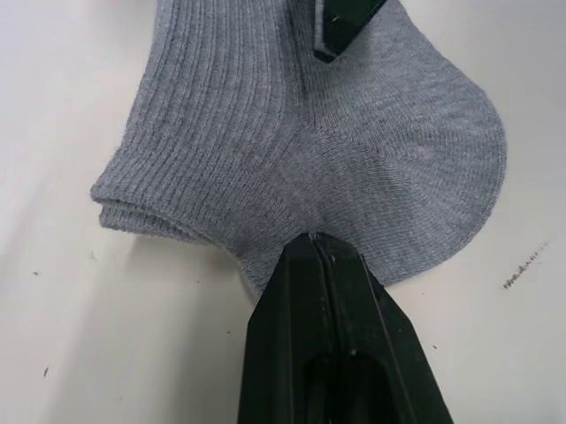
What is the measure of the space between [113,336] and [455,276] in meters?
0.095

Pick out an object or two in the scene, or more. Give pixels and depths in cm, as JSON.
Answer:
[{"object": "ribbed grey fabric", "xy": [292, 133], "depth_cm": 9.8}]

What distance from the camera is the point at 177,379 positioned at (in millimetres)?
88

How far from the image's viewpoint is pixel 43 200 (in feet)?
0.377

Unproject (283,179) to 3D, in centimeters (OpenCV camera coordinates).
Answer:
(0.0, -0.8, 9.4)

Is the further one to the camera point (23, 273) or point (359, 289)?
point (23, 273)

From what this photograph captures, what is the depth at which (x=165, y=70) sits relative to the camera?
0.293 ft

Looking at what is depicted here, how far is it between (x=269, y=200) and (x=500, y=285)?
67mm

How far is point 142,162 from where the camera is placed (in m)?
0.082

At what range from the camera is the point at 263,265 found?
0.298ft

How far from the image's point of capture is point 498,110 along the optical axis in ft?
0.365

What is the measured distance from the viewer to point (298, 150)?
0.318ft

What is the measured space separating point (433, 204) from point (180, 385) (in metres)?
0.082

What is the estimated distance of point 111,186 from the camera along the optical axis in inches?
3.11

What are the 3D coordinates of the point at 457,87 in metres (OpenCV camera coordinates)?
(0.055, -0.039, 0.109)

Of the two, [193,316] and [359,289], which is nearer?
[359,289]
